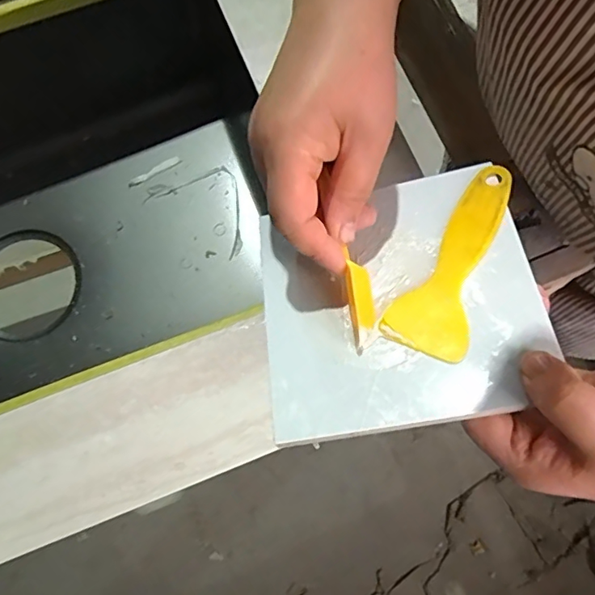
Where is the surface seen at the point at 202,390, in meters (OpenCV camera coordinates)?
(-0.072, 0.070, 0.395)

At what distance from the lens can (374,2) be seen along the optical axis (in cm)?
25.8

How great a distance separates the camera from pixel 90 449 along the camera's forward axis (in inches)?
15.13

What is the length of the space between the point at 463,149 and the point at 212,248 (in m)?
0.315

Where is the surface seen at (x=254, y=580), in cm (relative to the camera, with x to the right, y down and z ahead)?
(-9.2, 60.6, 111.2)

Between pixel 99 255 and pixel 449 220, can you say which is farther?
pixel 99 255

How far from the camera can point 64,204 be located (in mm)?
656

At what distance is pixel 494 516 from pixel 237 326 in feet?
3.193

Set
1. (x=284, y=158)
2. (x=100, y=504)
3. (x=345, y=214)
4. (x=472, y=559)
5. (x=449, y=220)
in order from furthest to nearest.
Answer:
1. (x=472, y=559)
2. (x=100, y=504)
3. (x=449, y=220)
4. (x=345, y=214)
5. (x=284, y=158)

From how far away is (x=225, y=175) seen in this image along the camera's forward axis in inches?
26.02

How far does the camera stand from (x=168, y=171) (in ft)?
2.183

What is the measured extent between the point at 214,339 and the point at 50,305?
0.968 meters

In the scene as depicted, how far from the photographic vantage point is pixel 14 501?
0.375 m

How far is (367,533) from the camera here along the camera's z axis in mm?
1140

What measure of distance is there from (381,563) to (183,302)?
82.3cm

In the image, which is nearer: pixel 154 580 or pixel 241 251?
pixel 241 251

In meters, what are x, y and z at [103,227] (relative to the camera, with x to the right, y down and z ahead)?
(-0.241, -0.087, 0.648)

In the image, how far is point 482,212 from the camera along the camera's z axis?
304 mm

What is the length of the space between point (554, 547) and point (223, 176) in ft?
3.449

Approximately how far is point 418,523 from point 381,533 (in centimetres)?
8.4

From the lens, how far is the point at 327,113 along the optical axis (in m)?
0.250

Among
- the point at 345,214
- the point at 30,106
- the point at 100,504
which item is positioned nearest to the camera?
the point at 345,214

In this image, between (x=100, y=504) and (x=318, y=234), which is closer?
(x=318, y=234)
